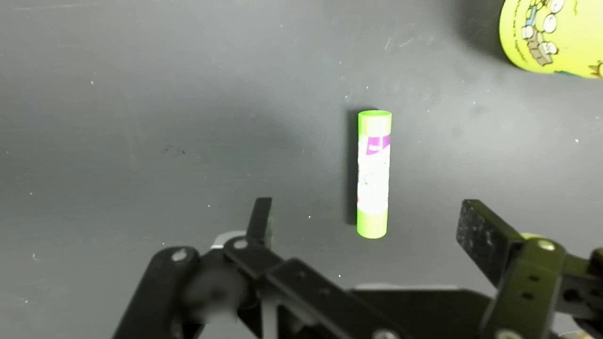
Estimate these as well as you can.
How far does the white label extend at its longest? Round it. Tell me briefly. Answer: 7 centimetres or so.
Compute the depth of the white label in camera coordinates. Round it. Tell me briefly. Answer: I'd estimate 28 centimetres.
